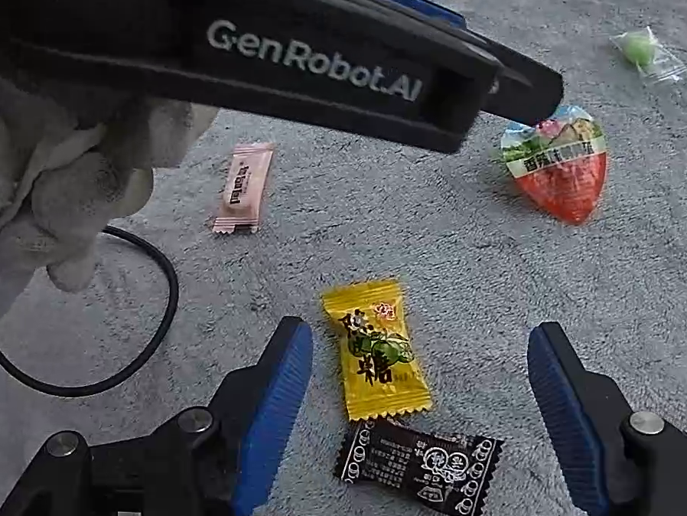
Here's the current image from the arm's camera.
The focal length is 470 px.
(1) If a robot asked for the item further right, in the camera's view, chose wrongly, which did it take, the yellow candy packet located at (381, 373) or the pink stick packet located at (249, 163)?
(1) the pink stick packet
(2) the yellow candy packet
Solution: (1)
(2) Which way, right or left in the image, would the pink stick packet located at (249, 163) be shoved if the yellow candy packet located at (381, 373) were pushed straight into it?
(1) left
(2) right
Solution: (1)
